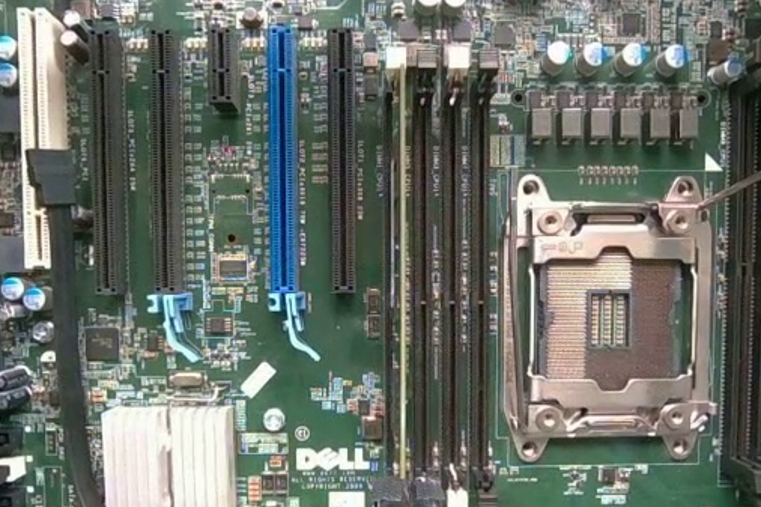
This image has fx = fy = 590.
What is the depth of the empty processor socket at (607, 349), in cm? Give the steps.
Real span: about 8.4 cm
Endpoints: (606, 203), (608, 436)
Span in pixels = sqrt((608 - 606)^2 + (436 - 203)^2) = 233 px
Depth = focal length * real span / span in pixels = 590 * 8.4 / 233 = 21.3 cm
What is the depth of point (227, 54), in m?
0.20
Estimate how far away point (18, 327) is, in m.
0.21
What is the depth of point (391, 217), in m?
0.21
